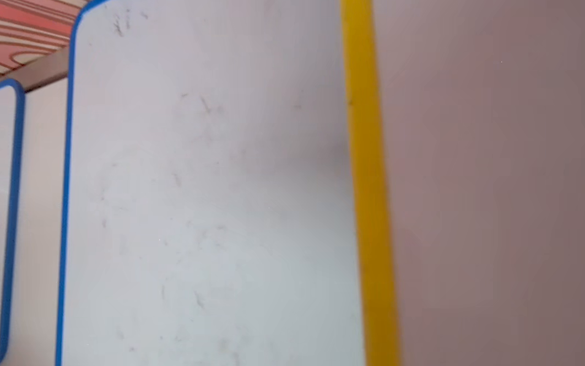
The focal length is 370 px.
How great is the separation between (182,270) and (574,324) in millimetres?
151

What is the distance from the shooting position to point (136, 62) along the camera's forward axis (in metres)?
0.221

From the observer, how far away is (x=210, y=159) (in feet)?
0.633

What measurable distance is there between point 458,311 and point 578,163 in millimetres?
57

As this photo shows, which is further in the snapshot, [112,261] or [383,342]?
[112,261]

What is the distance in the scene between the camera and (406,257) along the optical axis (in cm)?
15.8

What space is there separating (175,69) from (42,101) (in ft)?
0.433

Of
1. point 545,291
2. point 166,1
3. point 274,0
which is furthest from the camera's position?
point 166,1

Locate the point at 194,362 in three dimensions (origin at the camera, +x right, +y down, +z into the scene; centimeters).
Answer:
(-5.0, 8.5, 17.7)

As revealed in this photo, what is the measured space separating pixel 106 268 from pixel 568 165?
0.702 ft

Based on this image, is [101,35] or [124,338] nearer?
[124,338]

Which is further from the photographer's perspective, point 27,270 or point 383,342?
point 27,270

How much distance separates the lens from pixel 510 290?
0.147 m

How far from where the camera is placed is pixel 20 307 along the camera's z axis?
0.228 m

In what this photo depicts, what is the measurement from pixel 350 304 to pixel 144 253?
0.372 ft

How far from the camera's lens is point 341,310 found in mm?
161

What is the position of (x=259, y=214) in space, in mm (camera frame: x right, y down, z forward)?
(-17, 14, 179)

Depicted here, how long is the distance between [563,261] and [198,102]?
0.160 meters

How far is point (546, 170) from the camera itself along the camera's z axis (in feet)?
0.490

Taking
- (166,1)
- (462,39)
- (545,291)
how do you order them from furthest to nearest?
(166,1)
(462,39)
(545,291)

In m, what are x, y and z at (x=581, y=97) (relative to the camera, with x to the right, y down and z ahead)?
(0.088, -0.024, 0.150)

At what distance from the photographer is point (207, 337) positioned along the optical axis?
0.178 m

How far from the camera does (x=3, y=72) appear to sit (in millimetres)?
301
